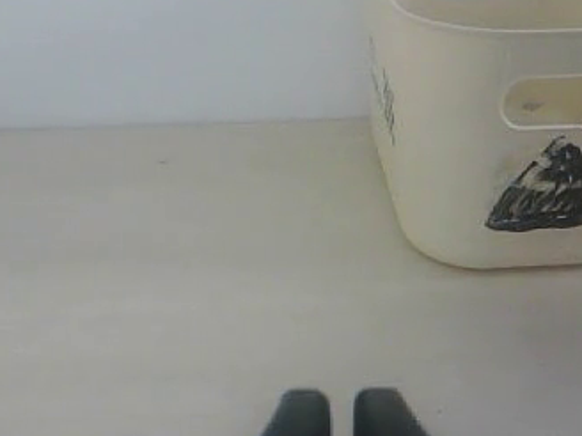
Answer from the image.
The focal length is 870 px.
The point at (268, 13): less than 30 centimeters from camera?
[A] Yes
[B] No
[B] No
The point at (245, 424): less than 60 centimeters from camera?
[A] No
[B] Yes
[B] Yes
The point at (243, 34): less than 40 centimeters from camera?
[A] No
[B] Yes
[A] No
